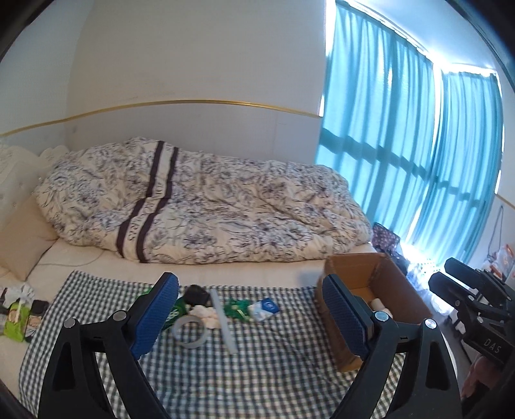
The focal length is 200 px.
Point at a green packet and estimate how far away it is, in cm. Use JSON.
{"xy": [238, 309], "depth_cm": 47.2}
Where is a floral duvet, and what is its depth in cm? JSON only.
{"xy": [200, 206], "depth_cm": 86.7}
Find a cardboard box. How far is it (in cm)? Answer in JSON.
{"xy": [370, 290], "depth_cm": 55.2}
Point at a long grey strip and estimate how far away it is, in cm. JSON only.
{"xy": [222, 322], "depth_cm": 43.4}
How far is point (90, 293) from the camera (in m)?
0.43
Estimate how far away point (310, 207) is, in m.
0.83
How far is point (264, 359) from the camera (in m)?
0.37
